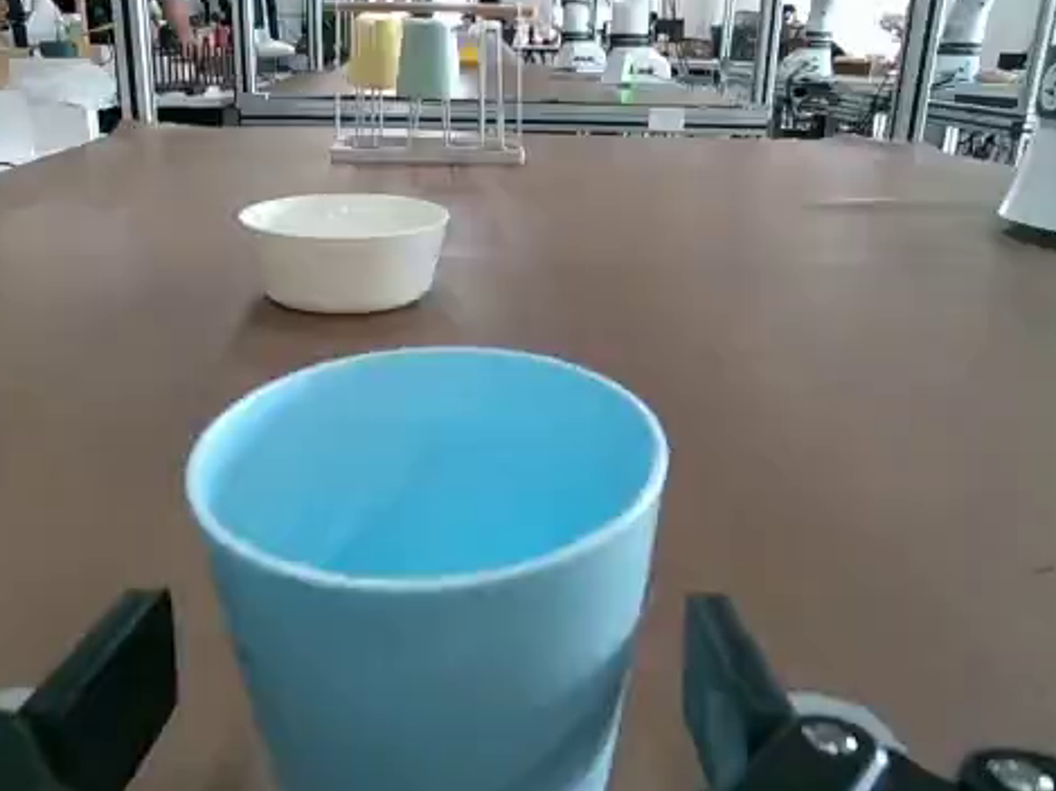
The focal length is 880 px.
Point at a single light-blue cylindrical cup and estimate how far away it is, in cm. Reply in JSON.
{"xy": [428, 602], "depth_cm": 11.2}
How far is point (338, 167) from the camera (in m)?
0.972
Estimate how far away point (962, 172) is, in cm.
104.9
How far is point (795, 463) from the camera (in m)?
0.323
